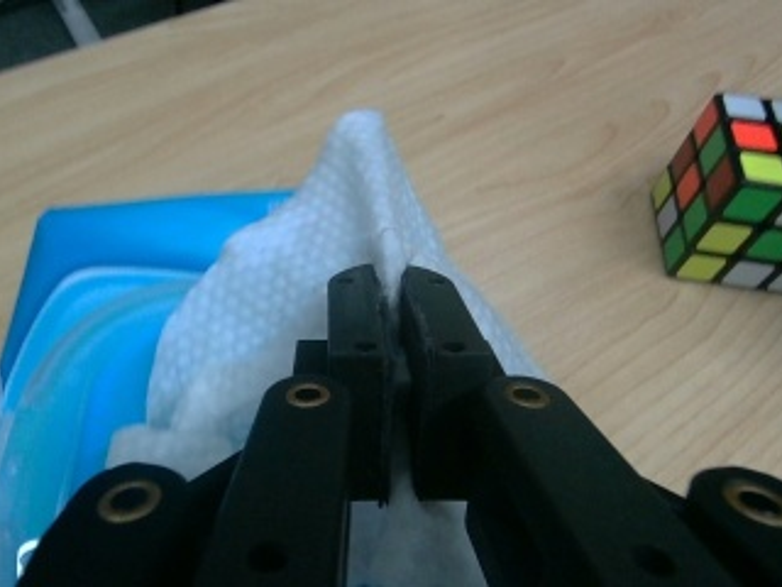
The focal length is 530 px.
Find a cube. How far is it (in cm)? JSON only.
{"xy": [756, 177], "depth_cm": 19.0}
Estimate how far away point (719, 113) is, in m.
0.213
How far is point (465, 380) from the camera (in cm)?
7.5
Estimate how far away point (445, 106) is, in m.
0.310
